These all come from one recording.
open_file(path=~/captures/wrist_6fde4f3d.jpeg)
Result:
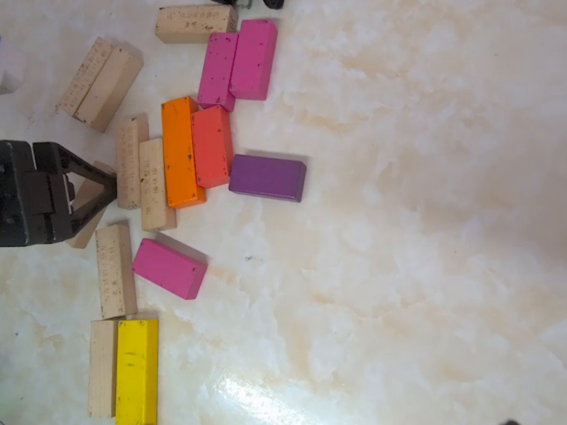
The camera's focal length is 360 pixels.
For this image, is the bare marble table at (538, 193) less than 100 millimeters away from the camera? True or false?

False.

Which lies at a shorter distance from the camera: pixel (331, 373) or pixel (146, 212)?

Pixel (331, 373).

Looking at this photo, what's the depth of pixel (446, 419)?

~231 millimeters.

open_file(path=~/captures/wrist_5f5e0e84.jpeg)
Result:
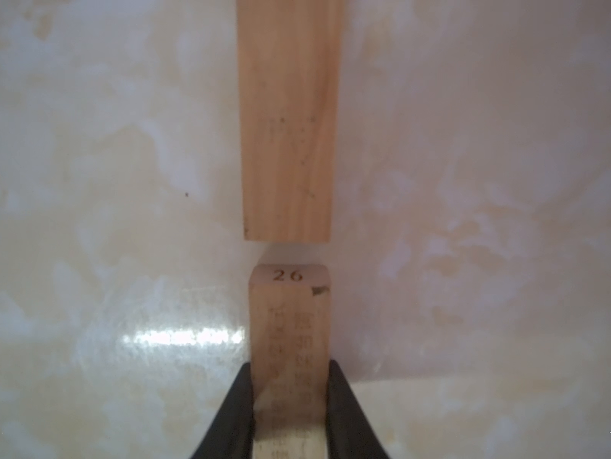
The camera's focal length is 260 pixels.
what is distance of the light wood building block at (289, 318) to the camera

~75 millimeters.

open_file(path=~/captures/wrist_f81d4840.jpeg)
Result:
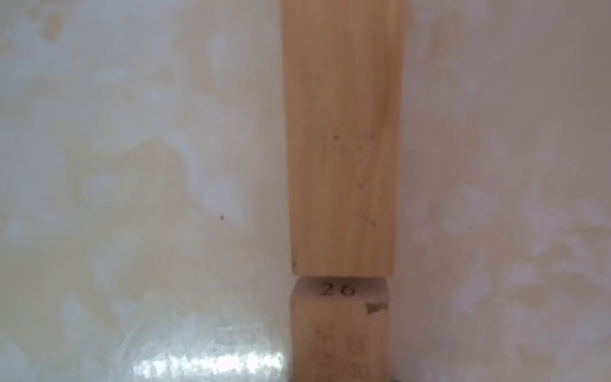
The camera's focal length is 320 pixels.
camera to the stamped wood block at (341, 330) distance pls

~71 millimeters.

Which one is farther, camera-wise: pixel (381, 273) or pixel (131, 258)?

Pixel (131, 258).

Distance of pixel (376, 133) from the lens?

~65 millimeters.

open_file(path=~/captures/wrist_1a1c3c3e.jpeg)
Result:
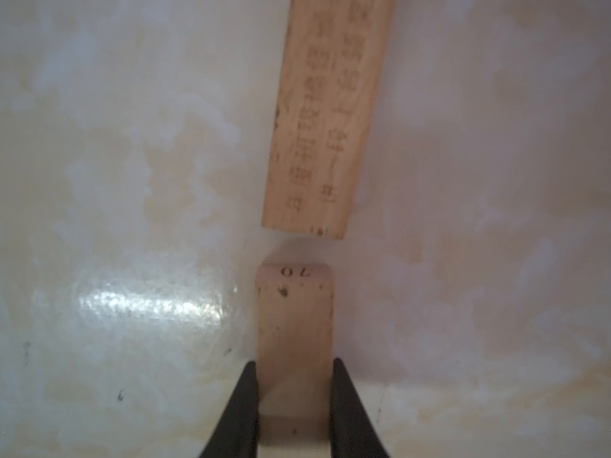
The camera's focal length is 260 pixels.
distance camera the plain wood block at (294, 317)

~79 millimeters.

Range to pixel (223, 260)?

~88 millimeters.

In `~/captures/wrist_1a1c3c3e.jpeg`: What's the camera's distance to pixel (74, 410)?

~99 millimeters.

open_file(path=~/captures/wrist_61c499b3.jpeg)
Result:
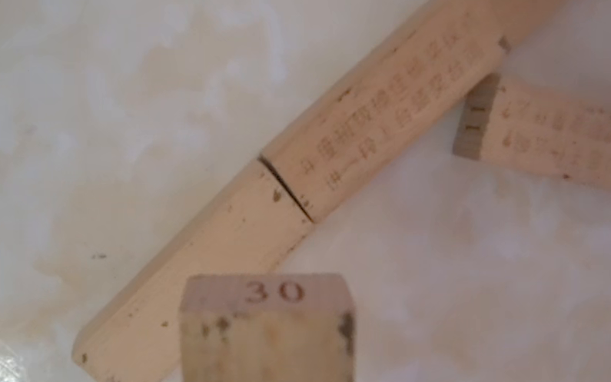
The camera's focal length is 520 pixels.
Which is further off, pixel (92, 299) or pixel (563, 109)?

Pixel (563, 109).

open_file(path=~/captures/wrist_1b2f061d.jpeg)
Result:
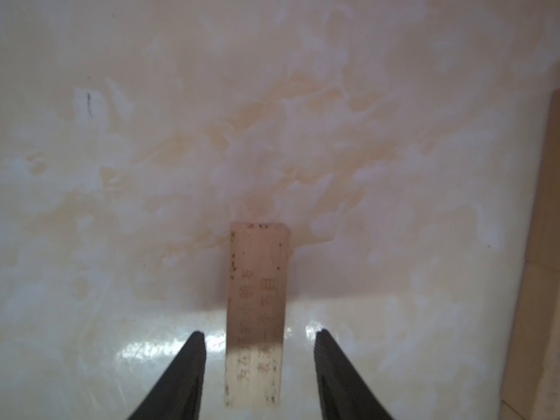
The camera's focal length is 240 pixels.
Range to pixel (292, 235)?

~110 millimeters.

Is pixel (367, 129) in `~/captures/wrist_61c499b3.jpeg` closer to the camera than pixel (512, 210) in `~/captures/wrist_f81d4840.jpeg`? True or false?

False.

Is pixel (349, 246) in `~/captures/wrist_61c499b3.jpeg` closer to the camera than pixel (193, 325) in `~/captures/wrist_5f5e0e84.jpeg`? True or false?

False.

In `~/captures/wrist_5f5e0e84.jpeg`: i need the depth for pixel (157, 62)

~70 millimeters.

